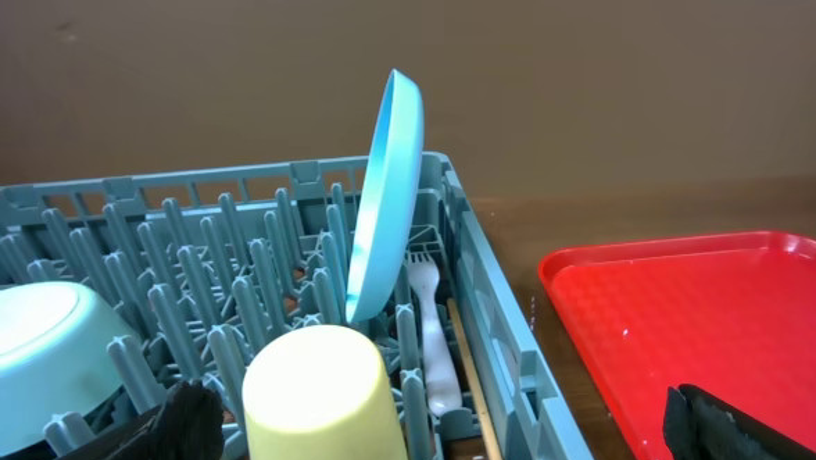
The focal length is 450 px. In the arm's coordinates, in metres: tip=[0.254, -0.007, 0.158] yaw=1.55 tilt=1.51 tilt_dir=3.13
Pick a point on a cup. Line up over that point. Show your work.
Cup: pixel (326, 409)
Where the gripper would land: below the image
Gap right in the image ≈ -0.046 m
Gap up in the image ≈ 0.052 m
Image right, in the arm's axes = (cos(yaw), sin(yaw)) = (cos(1.55), sin(1.55)) = (0.021, 1.000)
Image up, in the arm's axes = (-sin(yaw), cos(yaw)) = (-1.000, 0.021)
Move = gap right × image right + gap up × image up = -0.046 × (0.021, 1.000) + 0.052 × (-1.000, 0.021) = (-0.053, -0.045) m
Target = tip + move = (0.254, -0.007) + (-0.053, -0.045) = (0.201, -0.052) m
Distance to move = √((-0.053)² + (-0.045)²) = 0.070 m
Lined up before moving (within 0.02 m)? 0.070 ≥ 0.02, so no
